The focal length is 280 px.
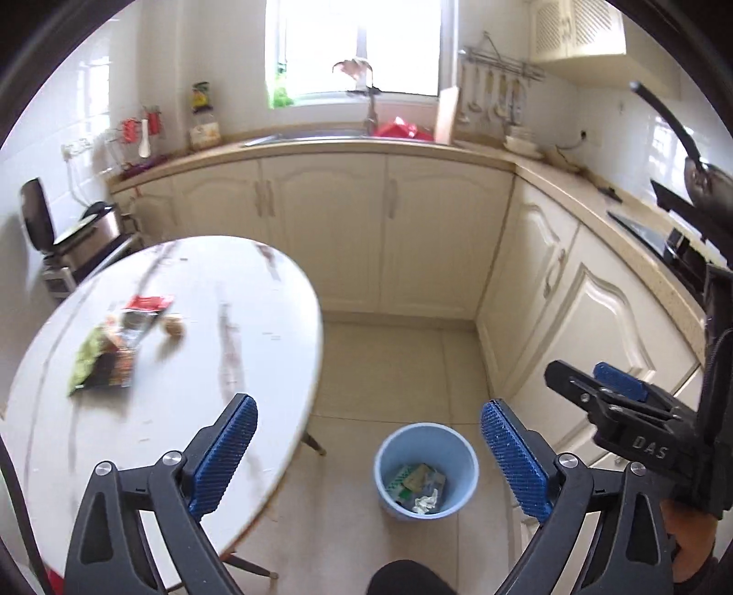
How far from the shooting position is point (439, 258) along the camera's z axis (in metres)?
1.010

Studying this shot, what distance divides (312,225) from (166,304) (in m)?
0.735

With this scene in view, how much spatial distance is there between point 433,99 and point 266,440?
1513 millimetres

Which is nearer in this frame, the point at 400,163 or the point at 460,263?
the point at 400,163

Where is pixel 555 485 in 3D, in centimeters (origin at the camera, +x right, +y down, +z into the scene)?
(5.5, 4.9, 6.1)

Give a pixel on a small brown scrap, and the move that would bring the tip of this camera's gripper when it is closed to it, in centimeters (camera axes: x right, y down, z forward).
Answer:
(174, 327), offset (-20.1, -2.7, 11.7)

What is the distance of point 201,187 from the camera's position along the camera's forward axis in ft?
2.753

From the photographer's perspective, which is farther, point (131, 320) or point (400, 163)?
point (400, 163)

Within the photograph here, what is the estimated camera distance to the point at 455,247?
3.198 feet

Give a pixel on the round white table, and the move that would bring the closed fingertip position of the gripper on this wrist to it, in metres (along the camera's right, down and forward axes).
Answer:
(229, 321), offset (-0.144, -0.034, 0.141)

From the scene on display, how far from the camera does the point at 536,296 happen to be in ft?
2.412

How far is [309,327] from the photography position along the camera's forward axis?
0.872 ft

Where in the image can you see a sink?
[321, 135]

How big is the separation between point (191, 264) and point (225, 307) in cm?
14.4

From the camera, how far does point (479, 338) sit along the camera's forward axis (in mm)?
1228

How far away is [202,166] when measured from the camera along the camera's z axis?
787mm

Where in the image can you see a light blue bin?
[426,472]

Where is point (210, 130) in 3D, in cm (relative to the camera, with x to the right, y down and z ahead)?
(-78.4, -93.5, 102.3)

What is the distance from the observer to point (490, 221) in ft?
2.924

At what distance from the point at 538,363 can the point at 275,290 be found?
2.372 feet

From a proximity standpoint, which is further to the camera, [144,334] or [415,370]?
[415,370]

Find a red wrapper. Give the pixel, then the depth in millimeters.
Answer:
(149, 305), 277 millimeters
